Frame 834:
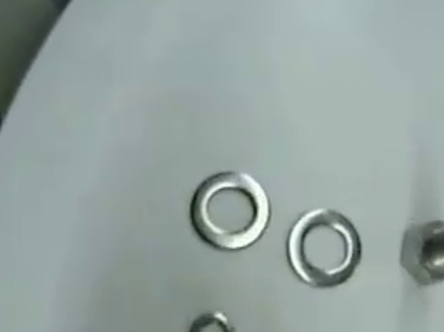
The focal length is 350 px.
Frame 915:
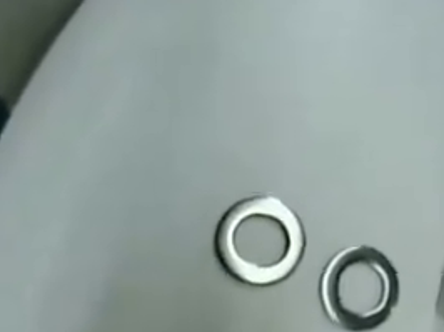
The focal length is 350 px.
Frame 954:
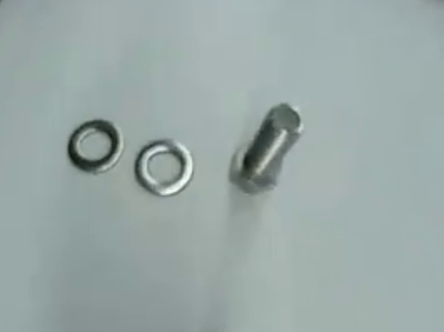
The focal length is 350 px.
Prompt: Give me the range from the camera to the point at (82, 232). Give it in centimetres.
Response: It's 19.2cm away.

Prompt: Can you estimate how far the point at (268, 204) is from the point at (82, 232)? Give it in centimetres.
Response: Around 11.4cm.

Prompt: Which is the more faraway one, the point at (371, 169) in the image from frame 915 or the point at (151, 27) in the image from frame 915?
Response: The point at (151, 27) in the image from frame 915 is the more distant one.

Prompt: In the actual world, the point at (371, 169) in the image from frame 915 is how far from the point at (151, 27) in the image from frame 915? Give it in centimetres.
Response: They're about 13.5cm apart.

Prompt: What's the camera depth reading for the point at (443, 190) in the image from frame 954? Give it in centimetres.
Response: 25.1cm or so.

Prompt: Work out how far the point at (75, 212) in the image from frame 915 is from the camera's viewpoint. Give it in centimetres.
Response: Somewhere near 14.0cm.

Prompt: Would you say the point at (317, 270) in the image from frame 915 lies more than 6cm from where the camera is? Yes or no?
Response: Yes.

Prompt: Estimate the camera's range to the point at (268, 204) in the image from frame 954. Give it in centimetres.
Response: Depth: 21.8cm.

